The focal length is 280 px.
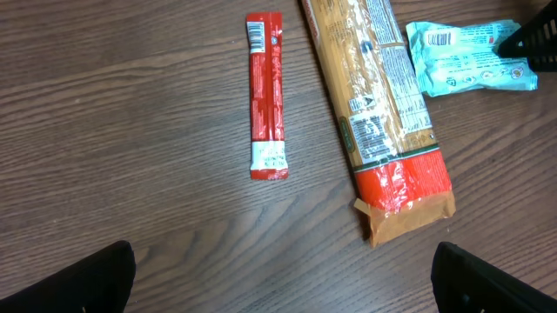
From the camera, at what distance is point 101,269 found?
3.08 inches

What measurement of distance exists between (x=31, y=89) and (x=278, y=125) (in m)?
0.208

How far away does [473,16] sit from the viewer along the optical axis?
31.2cm

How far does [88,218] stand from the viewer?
22.9 centimetres

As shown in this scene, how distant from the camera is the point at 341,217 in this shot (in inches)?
10.30

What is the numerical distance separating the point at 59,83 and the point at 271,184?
0.200m

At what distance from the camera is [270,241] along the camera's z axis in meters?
0.249

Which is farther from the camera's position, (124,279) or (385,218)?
(385,218)

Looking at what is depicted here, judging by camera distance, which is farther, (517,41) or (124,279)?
(517,41)

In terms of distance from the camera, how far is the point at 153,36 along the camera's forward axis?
0.254 metres

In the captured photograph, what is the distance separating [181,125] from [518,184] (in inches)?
13.64

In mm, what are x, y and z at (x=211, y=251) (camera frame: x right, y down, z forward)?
(-58, 81, 241)

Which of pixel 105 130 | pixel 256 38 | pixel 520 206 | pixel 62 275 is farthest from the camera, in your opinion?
pixel 520 206

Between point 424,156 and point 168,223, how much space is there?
0.228 meters

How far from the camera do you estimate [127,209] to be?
23.4 cm

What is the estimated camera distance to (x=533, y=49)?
0.258m

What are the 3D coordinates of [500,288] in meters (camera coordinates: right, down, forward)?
(0.049, 0.029, 0.062)
